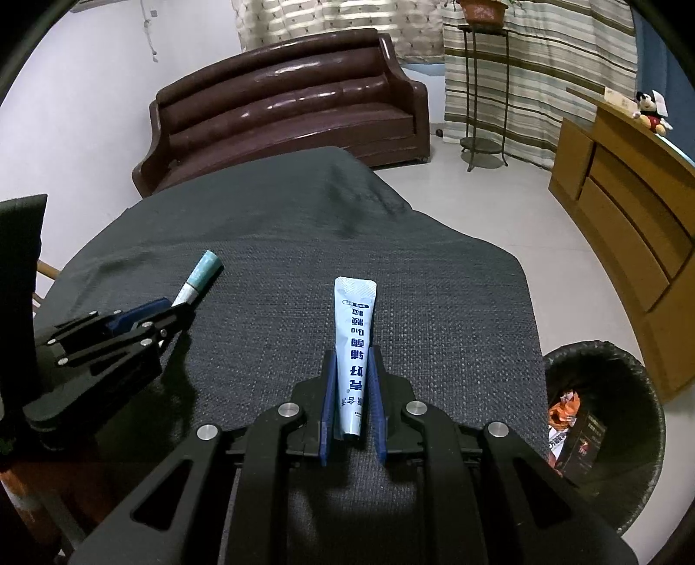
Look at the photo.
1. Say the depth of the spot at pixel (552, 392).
0.234 meters
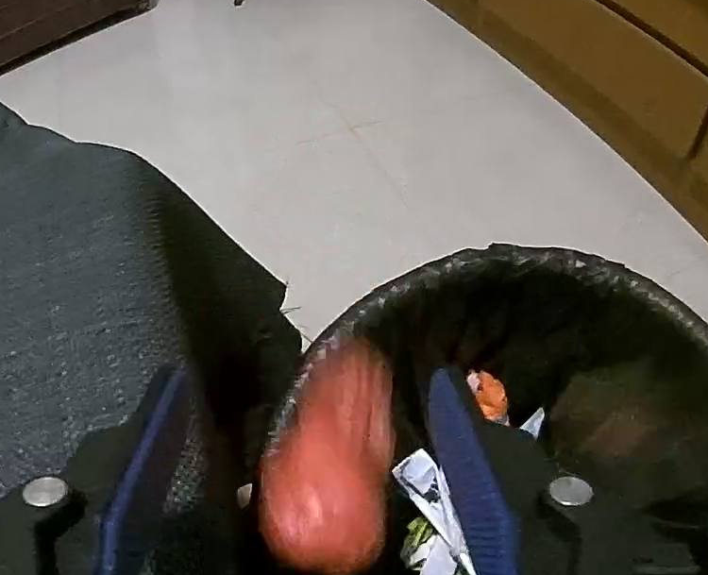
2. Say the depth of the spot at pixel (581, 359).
0.319 meters
